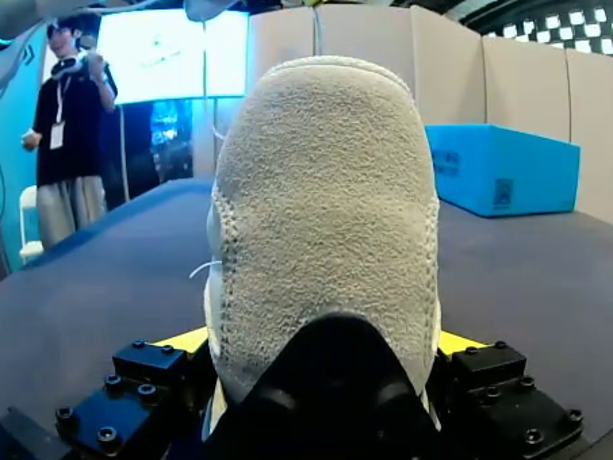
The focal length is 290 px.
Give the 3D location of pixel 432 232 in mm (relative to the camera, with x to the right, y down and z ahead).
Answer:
(39, 1, 82)

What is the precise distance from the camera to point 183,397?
0.246 feet

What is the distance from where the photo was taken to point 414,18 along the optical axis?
1.416 metres

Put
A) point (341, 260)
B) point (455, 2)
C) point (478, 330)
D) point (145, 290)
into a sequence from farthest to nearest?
point (455, 2), point (145, 290), point (478, 330), point (341, 260)

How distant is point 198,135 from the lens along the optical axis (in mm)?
1924

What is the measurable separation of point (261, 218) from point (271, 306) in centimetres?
2.4

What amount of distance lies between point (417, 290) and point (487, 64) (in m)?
2.553

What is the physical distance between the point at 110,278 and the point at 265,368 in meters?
0.223

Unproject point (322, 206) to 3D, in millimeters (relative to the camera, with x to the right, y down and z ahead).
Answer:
(4, -6, 77)

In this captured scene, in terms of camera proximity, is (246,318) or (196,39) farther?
(196,39)

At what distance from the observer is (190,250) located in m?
0.280

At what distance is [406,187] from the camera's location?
3.18 inches

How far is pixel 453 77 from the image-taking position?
1.638m

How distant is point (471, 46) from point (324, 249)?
247.5cm

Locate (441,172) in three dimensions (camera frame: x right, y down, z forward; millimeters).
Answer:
(249, -106, 477)

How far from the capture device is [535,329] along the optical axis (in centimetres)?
13.2

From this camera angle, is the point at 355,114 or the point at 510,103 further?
the point at 510,103

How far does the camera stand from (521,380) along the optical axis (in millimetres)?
61

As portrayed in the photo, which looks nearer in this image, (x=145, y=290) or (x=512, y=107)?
(x=145, y=290)

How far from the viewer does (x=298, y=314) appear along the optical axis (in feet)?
0.236

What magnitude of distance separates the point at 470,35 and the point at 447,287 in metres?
2.409

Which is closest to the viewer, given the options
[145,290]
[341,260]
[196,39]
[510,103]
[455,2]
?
[341,260]

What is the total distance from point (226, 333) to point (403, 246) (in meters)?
0.057
